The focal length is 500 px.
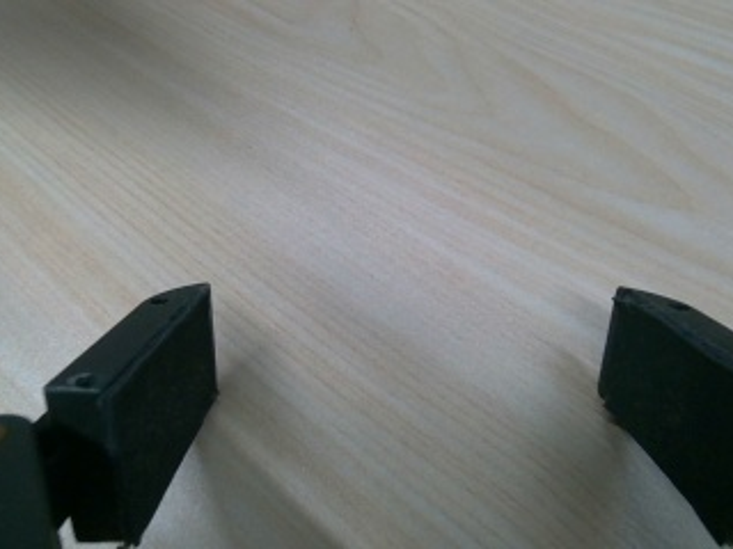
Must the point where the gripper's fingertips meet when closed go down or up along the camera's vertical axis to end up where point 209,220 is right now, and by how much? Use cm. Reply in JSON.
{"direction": "up", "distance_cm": 2.0}

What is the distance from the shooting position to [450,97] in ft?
0.471

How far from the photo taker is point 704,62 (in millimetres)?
153

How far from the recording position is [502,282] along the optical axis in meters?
0.114

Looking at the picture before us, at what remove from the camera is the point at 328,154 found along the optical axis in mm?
132

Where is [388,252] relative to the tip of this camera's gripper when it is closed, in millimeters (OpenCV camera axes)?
(-2, -12, 5)

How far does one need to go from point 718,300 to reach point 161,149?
0.141m

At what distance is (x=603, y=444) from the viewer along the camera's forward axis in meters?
0.097

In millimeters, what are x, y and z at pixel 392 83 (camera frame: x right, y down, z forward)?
(8, -56, 146)

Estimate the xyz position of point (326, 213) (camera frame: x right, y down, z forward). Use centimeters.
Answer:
(-1.0, -1.5, 12.3)

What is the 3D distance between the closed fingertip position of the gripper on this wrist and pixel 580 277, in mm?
43

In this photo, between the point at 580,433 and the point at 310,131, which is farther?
the point at 310,131

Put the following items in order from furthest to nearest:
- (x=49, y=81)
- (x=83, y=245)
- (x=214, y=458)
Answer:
(x=49, y=81) → (x=83, y=245) → (x=214, y=458)

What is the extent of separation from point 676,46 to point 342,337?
14.2cm

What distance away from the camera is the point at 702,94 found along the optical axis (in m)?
0.146

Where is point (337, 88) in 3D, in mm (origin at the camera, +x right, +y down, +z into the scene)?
(-8, -55, 145)

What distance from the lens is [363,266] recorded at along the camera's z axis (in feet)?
0.379

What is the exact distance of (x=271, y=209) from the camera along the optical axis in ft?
0.404

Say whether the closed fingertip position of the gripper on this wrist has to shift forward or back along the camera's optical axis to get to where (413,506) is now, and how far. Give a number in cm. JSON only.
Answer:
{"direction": "back", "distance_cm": 2.2}

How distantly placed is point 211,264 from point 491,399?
0.225ft

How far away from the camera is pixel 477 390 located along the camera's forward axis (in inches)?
4.00

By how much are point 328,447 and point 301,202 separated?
0.060 metres

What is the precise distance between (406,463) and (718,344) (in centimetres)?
5.5

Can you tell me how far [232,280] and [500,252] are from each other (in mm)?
63

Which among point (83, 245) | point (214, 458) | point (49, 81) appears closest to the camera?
point (214, 458)

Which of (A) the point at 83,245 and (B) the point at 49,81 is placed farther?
(B) the point at 49,81

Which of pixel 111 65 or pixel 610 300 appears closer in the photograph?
pixel 610 300
